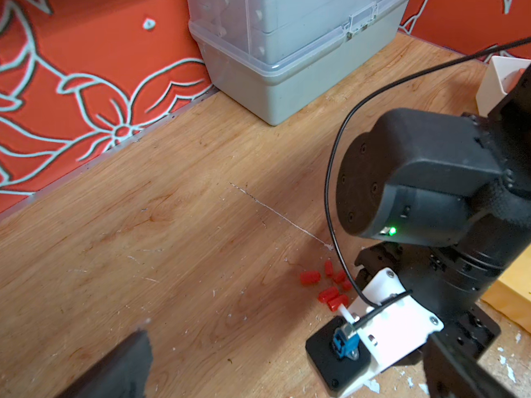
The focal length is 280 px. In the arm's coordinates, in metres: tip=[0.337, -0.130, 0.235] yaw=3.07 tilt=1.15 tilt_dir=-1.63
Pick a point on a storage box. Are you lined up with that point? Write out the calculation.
Storage box: pixel (296, 13)
Spot straight below the gripper: (290, 396)
Offset right in the picture ~ 0.019 m
Offset up in the picture ~ 0.387 m
Picture right, in the arm's axes = (cos(yaw), sin(yaw)) = (cos(3.07), sin(3.07)) = (-0.997, 0.072)
Picture up, in the arm's axes = (-sin(yaw), cos(yaw)) = (-0.072, -0.997)
Move = offset right * picture right + offset up * picture up = 0.019 * (-0.997, 0.072) + 0.387 * (-0.072, -0.997) = (-0.047, -0.384) m
New position = tip + move = (0.337, -0.130) + (-0.047, -0.384) = (0.290, -0.514) m
Length of the move = sqrt((-0.047)**2 + (-0.384)**2) = 0.387 m
Lined up (within 0.02 m)? 0.387 >= 0.02, so no
